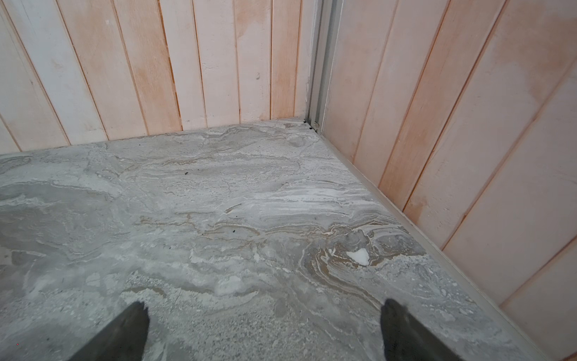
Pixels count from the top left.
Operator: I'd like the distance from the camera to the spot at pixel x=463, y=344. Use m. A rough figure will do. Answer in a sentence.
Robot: The z-distance from the camera to the spot at pixel x=463, y=344 is 0.20 m.
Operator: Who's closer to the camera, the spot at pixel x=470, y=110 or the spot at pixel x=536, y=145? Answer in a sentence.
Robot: From the camera's viewpoint, the closer of the spot at pixel x=470, y=110 and the spot at pixel x=536, y=145 is the spot at pixel x=536, y=145.
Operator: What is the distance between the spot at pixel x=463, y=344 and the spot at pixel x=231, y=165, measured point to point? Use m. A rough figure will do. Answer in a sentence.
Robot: The actual distance between the spot at pixel x=463, y=344 and the spot at pixel x=231, y=165 is close to 0.30 m.
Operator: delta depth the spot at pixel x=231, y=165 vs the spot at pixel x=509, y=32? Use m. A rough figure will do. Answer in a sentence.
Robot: Taking the spot at pixel x=509, y=32 as the reference, the spot at pixel x=231, y=165 is farther away by 0.11 m.
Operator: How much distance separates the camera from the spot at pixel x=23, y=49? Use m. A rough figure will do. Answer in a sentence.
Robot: The distance from the camera to the spot at pixel x=23, y=49 is 0.31 m.
